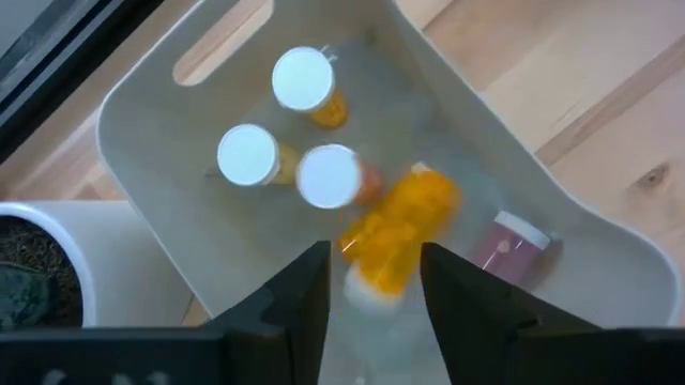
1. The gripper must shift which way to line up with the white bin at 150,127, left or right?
left
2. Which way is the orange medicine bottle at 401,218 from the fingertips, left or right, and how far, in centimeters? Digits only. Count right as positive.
+2
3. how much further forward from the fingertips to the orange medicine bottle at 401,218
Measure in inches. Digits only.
3
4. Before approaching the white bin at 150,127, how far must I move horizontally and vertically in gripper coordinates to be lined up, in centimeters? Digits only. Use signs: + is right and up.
[-10, +3]
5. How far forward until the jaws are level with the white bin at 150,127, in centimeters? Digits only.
6
